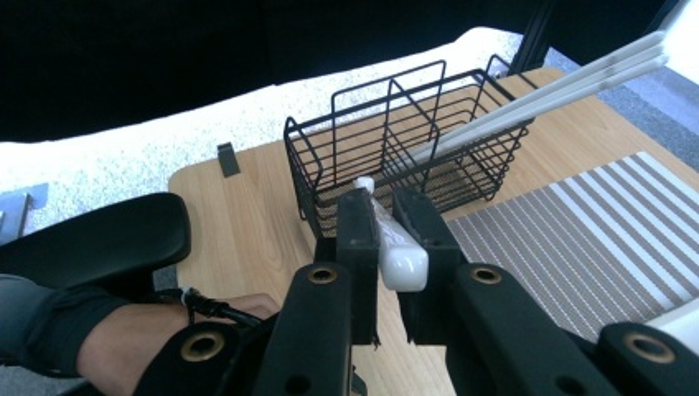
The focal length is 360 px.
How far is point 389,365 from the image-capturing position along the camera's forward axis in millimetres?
306

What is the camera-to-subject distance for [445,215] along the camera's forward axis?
397mm

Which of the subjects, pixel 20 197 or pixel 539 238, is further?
pixel 20 197

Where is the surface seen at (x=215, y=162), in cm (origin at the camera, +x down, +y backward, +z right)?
(-4.4, -45.4, -16.9)

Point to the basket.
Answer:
(396,155)

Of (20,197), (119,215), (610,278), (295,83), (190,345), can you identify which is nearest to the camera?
(190,345)

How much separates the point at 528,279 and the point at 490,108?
26.4 cm

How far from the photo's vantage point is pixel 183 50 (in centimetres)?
104.9

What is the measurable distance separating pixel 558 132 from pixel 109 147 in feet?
4.931

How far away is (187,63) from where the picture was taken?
42.66 inches

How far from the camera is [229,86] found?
122.2 cm

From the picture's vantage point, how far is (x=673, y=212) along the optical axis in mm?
393

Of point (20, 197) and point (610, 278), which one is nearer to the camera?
point (610, 278)

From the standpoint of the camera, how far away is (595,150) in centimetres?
45.3

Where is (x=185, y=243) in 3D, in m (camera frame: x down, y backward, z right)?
(0.047, -0.367, -0.168)

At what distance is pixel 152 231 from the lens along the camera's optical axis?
36.7cm

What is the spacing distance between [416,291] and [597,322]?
336mm

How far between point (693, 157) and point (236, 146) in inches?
66.75
